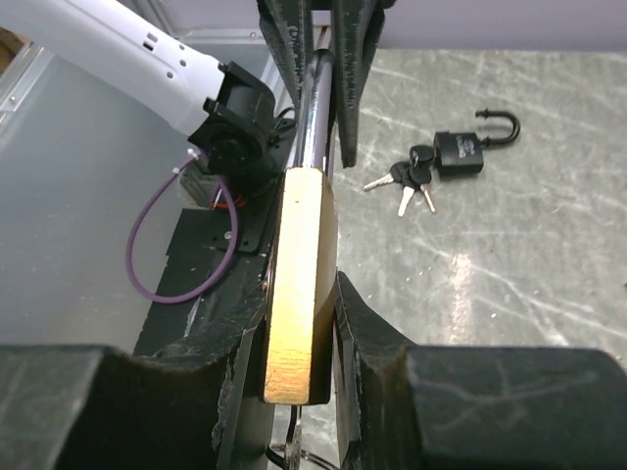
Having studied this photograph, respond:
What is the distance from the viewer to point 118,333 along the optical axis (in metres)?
0.43

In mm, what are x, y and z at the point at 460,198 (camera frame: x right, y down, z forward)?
(161, -40, 441)

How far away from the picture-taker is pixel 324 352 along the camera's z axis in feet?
0.28

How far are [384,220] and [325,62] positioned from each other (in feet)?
1.09

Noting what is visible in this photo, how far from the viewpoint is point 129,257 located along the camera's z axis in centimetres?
46.7

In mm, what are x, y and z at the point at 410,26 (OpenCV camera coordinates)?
(132, -302, 561)

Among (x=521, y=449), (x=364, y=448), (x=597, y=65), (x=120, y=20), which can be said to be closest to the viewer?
(x=521, y=449)

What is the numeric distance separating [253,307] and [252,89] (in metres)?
0.32

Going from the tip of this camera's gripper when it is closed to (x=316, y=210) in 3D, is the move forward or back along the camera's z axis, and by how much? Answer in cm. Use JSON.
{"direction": "back", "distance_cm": 6.0}

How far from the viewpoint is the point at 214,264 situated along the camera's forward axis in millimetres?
445

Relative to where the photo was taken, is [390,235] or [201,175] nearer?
[390,235]

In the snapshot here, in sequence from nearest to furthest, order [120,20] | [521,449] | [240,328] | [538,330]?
1. [521,449]
2. [240,328]
3. [120,20]
4. [538,330]

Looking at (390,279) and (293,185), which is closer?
(293,185)

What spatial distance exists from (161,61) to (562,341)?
0.44 m

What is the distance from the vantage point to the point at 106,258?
47.4cm

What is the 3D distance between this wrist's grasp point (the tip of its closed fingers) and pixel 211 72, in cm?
27.5

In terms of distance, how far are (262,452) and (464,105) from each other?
0.50 meters

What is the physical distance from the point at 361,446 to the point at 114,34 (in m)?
0.35

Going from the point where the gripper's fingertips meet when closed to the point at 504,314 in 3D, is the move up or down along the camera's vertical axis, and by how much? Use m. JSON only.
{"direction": "down", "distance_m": 0.062}

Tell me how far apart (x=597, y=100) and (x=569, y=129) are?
0.06 m

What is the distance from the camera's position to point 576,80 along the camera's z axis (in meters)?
0.49

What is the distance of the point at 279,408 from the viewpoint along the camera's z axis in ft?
1.21

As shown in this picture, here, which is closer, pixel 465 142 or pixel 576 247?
pixel 576 247

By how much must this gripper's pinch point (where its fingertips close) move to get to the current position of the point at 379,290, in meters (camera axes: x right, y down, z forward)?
(0.068, 0.042, 0.259)

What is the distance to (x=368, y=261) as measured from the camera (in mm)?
425

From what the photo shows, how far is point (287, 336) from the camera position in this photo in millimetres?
79

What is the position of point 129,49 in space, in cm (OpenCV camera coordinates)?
(-15.4, -14.8, 30.7)
